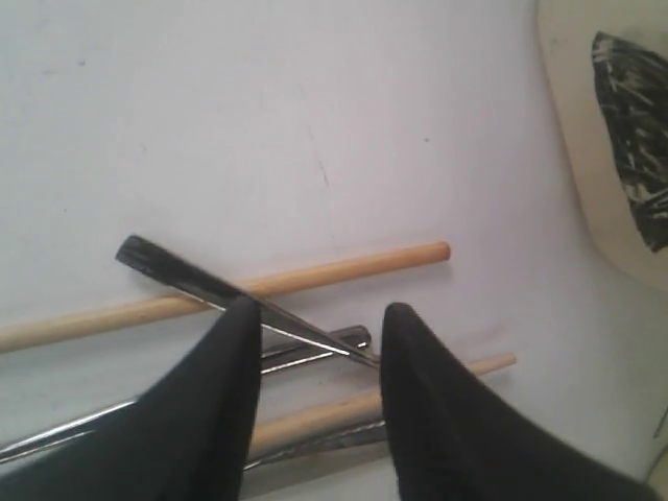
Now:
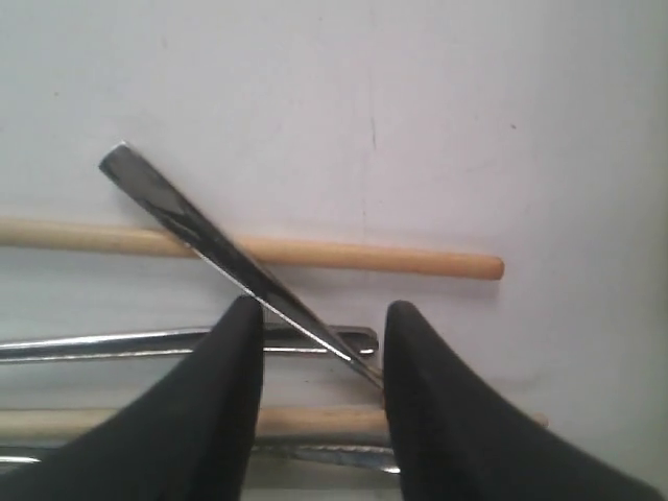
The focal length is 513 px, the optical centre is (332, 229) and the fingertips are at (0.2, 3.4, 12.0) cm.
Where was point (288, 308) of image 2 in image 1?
[293, 328]
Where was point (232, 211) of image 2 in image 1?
[229, 263]
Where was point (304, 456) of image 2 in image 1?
[333, 445]
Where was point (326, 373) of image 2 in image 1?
[335, 372]
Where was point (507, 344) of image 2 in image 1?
[468, 308]
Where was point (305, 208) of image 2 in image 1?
[286, 244]
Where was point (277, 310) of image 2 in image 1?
[284, 332]
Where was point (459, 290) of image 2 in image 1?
[421, 275]
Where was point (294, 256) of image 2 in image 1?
[288, 284]
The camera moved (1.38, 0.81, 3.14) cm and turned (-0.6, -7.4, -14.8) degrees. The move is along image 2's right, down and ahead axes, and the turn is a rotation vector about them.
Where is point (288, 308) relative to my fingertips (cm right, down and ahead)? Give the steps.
Match in image 1: (293, 328)
Lens distortion: small
Corrected for the turn = (293, 328) rotated by (0.6, 7.4, 14.8) degrees = (335, 317)
Shift in x = 335 - 288 = 47 px
Pixels from centre = 335 - 332 = 3 px
Depth = (focal length * move right - pixels from centre * move ahead) / shift = (513 * 1.38 - 3 * 3.14) / 47 = (707.94 - 9.42) / 47 = 698.52 / 47 = 14.9 cm
Right of the camera = (x - centre x) * depth / focal length = (288 - 332) * 14.9 / 513 = -1.3 cm
Down from the camera = (y - centre y) * depth / focal length = (308 - 229) * 14.9 / 513 = 2.3 cm
Offset = (right, down, depth) - fingertips = (-1.3, 2.3, 14.9) - (0.2, 3.4, 12.0) = (-1.5, -1.1, 2.9) cm
Between the fingers? no
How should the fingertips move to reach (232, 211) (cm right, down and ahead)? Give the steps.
Match in image 1: (229, 263)
Lens distortion: small
Corrected for the turn = (229, 263) rotated by (0.6, 7.4, 14.8) degrees = (291, 239)
Shift in x = 291 - 232 = 59 px
Pixels from centre = 291 - 332 = -41 px
Depth = (focal length * move right - pixels from centre * move ahead) / shift = (513 * 1.38 - (-41) * 3.14) / 59 = (707.94 - (-128.74)) / 59 = 836.68 / 59 = 14.2 cm
Right of the camera = (x - centre x) * depth / focal length = (232 - 332) * 14.2 / 513 = -2.8 cm
Down from the camera = (y - centre y) * depth / focal length = (211 - 229) * 14.2 / 513 = -0.5 cm
Offset = (right, down, depth) - fingertips = (-2.8, -0.5, 14.2) - (0.2, 3.4, 12.0) = (-3.0, -3.9, 2.2) cm
Between the fingers? no
